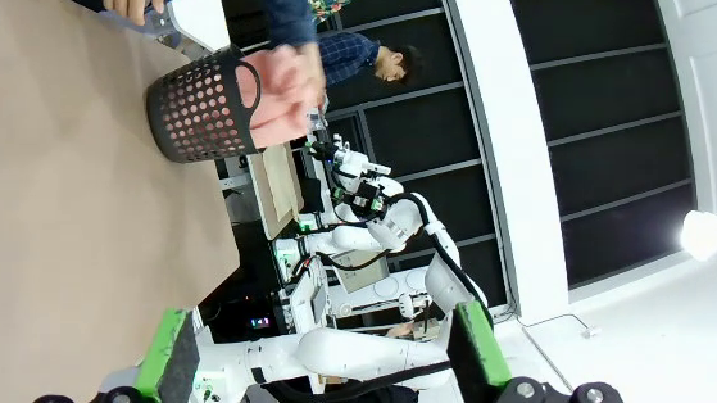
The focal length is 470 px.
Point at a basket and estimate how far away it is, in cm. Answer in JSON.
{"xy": [200, 116], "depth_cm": 86.0}
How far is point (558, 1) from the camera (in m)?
4.289
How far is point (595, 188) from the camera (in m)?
4.499
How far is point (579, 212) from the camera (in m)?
4.547
